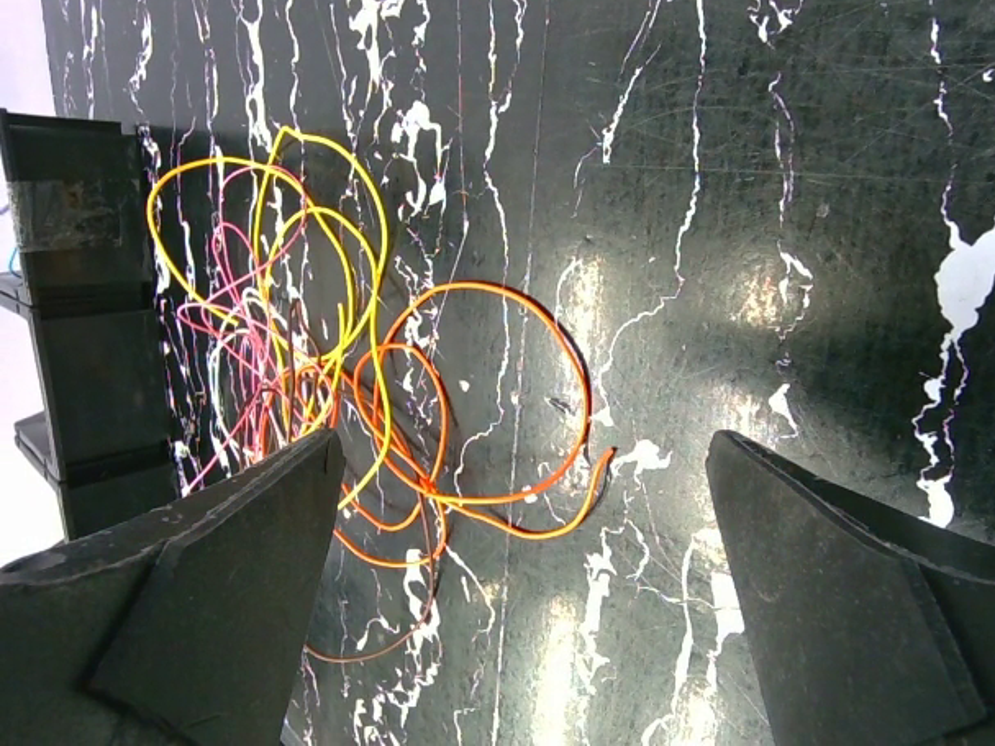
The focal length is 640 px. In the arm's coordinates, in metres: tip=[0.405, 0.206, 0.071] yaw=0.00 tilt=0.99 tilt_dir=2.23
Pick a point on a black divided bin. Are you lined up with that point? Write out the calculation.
Black divided bin: at (82, 294)
Spot straight below the gripper: (657, 403)
Gap right in the picture ≈ -0.405 m
Gap up in the picture ≈ 0.025 m
Picture right, in the arm's axes = (cos(yaw), sin(yaw)) = (cos(0.00), sin(0.00)) = (1.000, 0.000)
Picture up, in the arm's axes = (-sin(yaw), cos(yaw)) = (0.000, 1.000)
Move = gap right × picture right + gap up × picture up = -0.405 × (1.000, 0.000) + 0.025 × (0.000, 1.000) = (-0.405, 0.025) m
Goal = tip + move = (0.405, 0.206) + (-0.405, 0.025) = (0.000, 0.231) m
Distance to move = √((-0.405)² + 0.025²) = 0.406 m
Lined up (within 0.02 m)? 0.406 ≥ 0.02, so no
